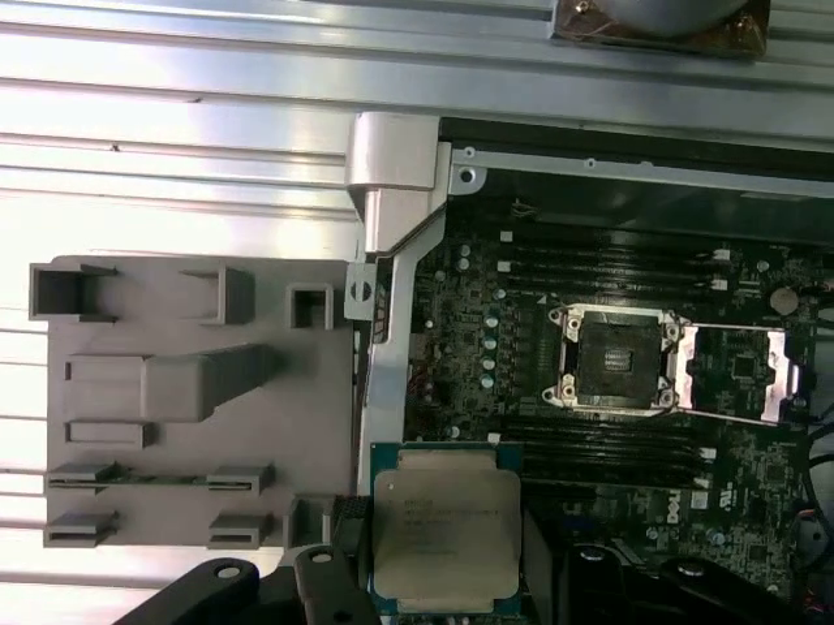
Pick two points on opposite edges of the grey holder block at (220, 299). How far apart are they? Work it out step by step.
True span ≈ 3.5 cm
Edge pixels: (216, 270), (224, 325)
Span in the image = √((224 - 216)² + (325 - 270)²) = 56 px
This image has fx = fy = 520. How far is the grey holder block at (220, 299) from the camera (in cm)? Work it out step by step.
Distance = focal length × true span / span in the image = 520 × 3.5 / 56 = 32.5 cm
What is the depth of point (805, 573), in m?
0.367
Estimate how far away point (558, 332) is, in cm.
36.1
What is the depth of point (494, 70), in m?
0.381
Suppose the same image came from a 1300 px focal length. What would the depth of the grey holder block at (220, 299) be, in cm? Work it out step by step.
Distance = focal length × true span / span in the image = 1300 × 3.5 / 56 = 81.2 cm
